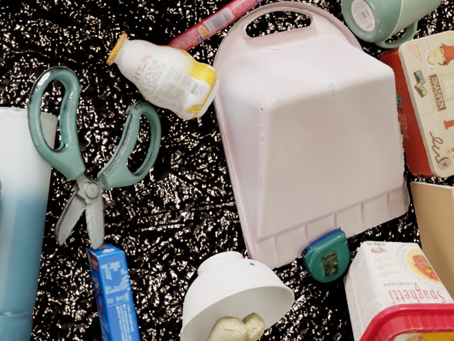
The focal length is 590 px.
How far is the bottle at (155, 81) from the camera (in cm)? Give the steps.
Endpoints: (112, 49), (213, 100)
Physical size ≈ 11.5 cm
Size in the image = sqrt((213 - 112)^2 + (100 - 49)^2) = 113 px
Distance = focal length * physical size / size in the image = 590 * 11.5 / 113 = 60.0 cm
